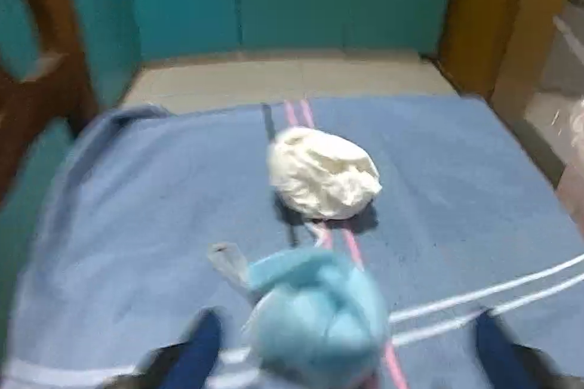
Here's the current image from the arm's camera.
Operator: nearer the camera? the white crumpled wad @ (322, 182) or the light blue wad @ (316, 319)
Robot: the light blue wad
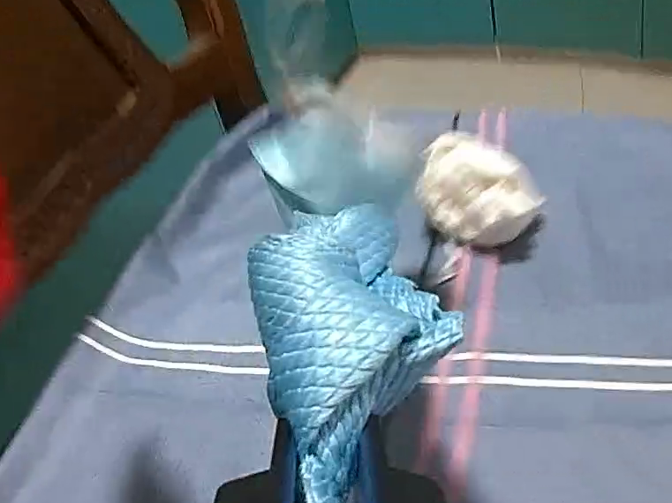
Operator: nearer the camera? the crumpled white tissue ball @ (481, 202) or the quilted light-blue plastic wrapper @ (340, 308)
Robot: the quilted light-blue plastic wrapper
